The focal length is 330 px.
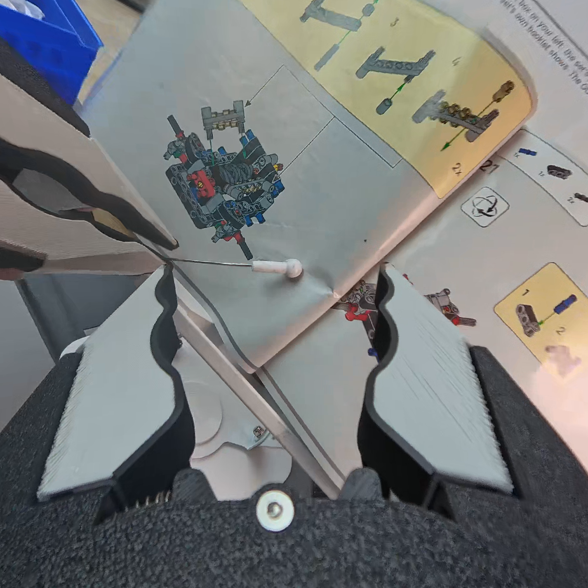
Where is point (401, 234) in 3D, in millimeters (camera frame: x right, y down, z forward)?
(53, -30, 169)

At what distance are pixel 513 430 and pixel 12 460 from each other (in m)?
0.098

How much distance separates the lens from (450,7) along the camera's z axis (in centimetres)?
16.9

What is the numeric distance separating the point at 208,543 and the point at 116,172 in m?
0.156

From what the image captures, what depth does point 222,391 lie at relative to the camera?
35.9 cm

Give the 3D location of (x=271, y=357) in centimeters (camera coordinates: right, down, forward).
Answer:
(-1.3, 3.7, 19.0)

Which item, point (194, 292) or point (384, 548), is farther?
point (194, 292)

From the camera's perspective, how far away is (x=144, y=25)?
201 mm

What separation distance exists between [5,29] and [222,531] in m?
0.555

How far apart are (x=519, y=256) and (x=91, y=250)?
19.4cm

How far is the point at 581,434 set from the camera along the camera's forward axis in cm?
15.6

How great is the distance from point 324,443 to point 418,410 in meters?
0.116

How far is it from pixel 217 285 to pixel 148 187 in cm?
7.4

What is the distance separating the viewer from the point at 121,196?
15.1 centimetres

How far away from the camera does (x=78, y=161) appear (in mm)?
138

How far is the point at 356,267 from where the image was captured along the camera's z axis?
173 millimetres

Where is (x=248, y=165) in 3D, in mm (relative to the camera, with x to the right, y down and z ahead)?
(-27, -74, 189)

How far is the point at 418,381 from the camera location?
81mm

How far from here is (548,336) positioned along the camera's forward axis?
157mm
